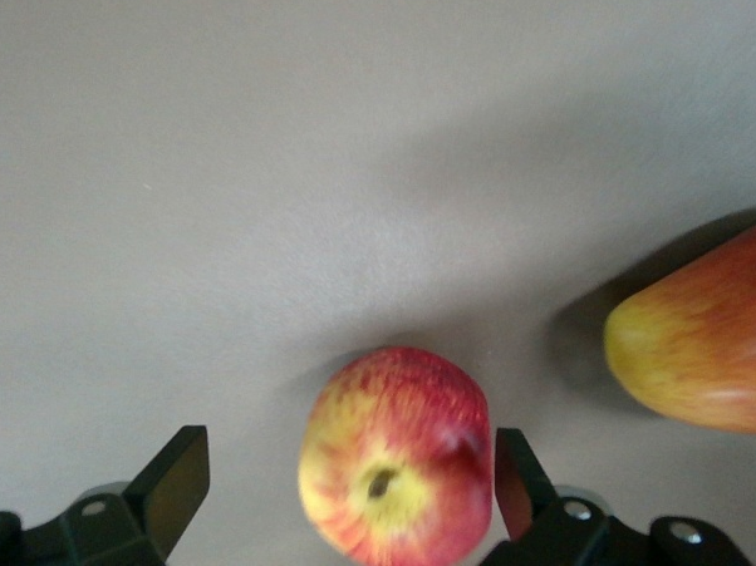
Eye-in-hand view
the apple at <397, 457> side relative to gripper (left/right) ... right
